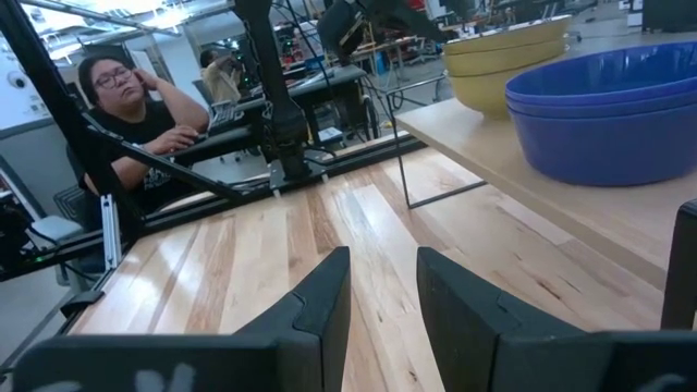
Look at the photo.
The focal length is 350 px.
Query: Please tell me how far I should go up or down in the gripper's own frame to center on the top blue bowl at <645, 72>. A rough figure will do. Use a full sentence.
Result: In the gripper's frame, the vertical correction needed to align with the top blue bowl at <645, 72> is 0.05 m up.
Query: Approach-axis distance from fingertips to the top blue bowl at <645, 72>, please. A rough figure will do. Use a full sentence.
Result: The axial distance from the jaws to the top blue bowl at <645, 72> is 0.16 m.
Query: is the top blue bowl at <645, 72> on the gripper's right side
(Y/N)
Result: Y.
